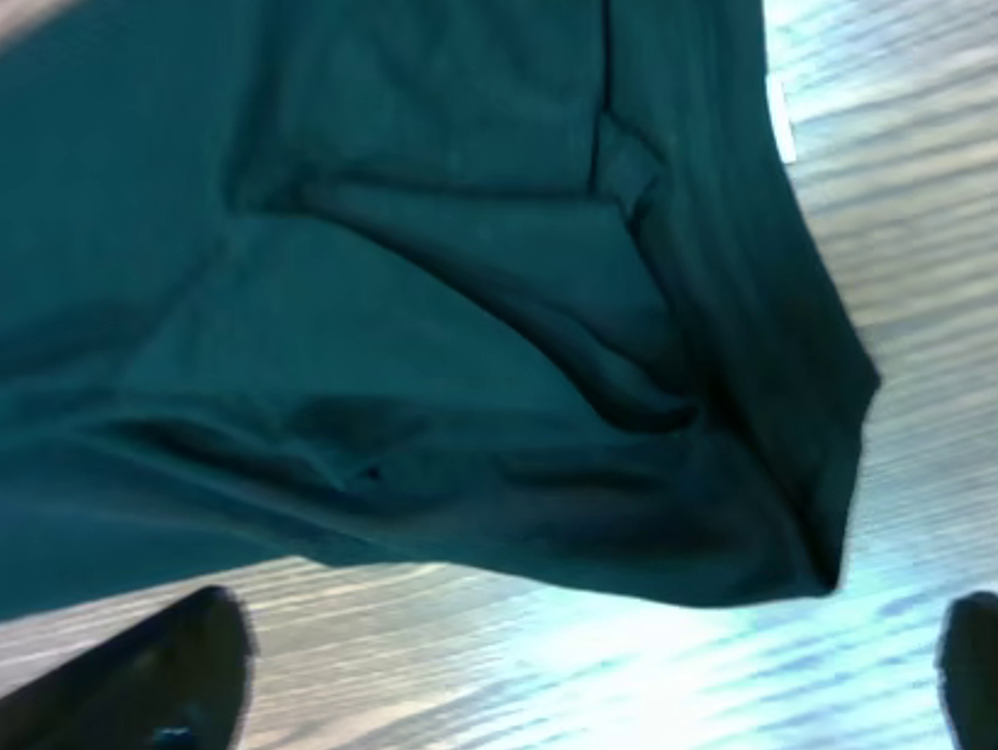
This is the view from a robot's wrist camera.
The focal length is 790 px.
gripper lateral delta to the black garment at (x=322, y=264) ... 9.1 cm to the left.
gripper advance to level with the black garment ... 17.6 cm.
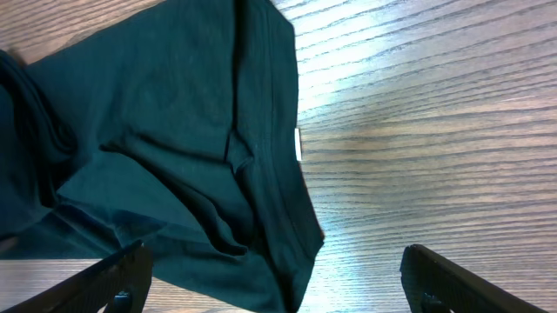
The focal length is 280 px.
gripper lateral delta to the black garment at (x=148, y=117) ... 11.2 cm to the left.
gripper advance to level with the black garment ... 16.4 cm.
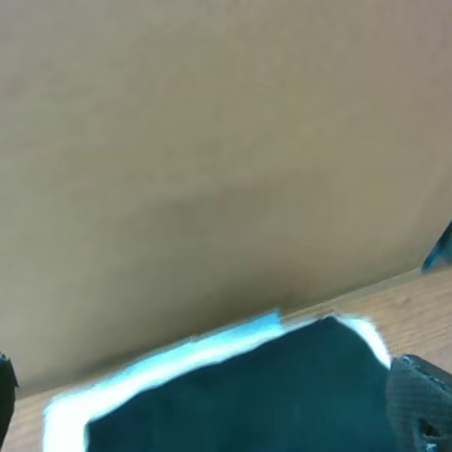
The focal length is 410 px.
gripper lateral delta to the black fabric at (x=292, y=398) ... 7.8 cm to the right.
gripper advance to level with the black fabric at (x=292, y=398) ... 18.5 cm.
